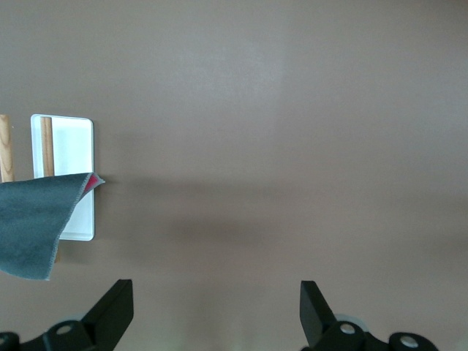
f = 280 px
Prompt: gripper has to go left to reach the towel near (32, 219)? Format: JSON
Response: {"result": true}

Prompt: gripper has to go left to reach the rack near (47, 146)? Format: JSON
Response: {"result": true}

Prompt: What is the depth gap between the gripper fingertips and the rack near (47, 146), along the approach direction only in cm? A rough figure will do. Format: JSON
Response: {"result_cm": 27}

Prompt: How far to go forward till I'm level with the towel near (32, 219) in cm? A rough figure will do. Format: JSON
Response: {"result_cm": 25}

